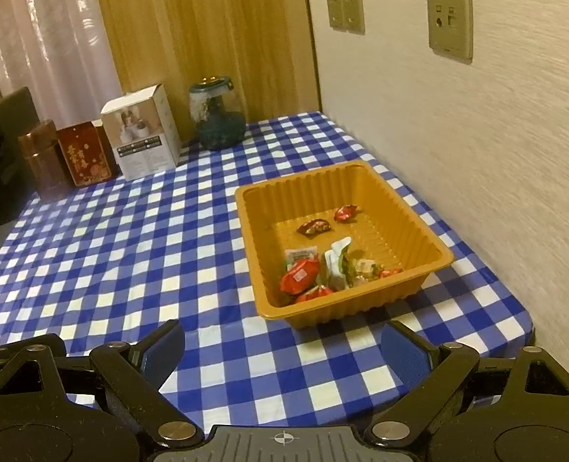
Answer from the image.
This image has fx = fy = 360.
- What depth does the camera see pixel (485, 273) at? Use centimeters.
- Around 42.3 centimetres.
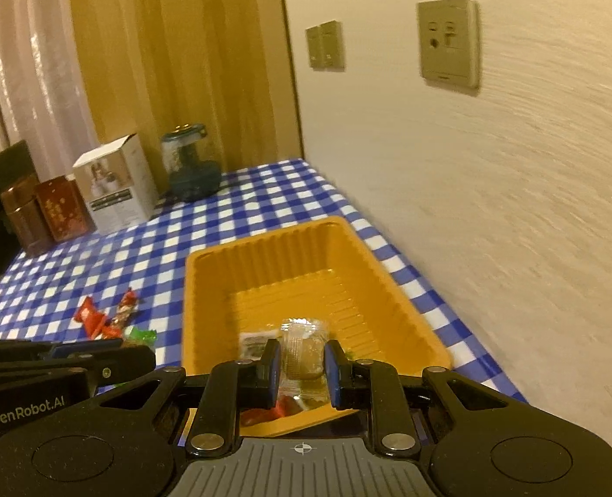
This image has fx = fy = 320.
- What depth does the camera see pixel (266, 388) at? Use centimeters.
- Around 8.6 centimetres.
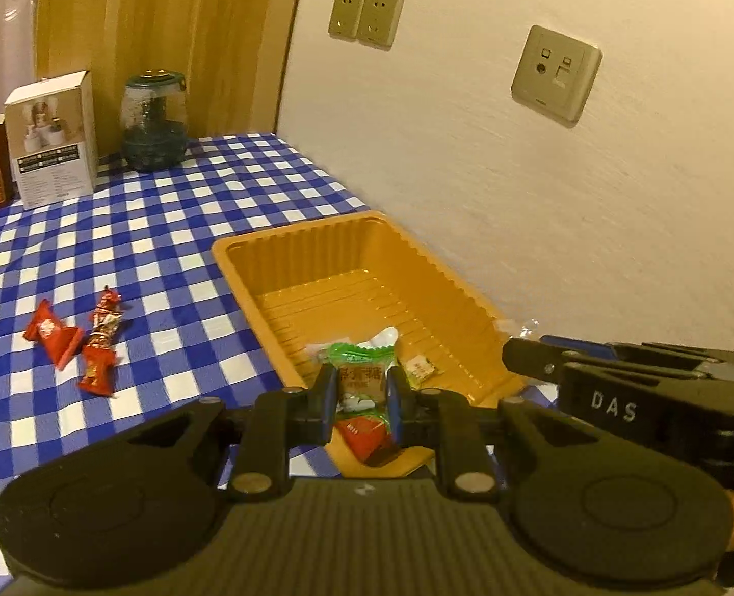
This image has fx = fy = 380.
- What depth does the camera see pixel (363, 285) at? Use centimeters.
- Around 45.4 centimetres.
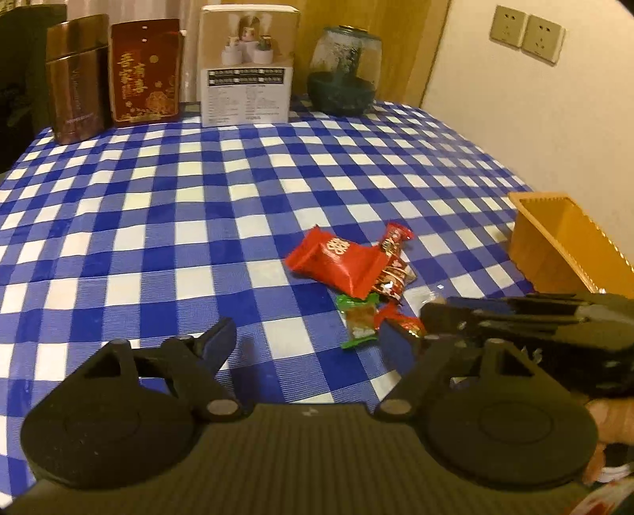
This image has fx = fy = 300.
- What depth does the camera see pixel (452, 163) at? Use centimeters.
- Around 43.8 centimetres.
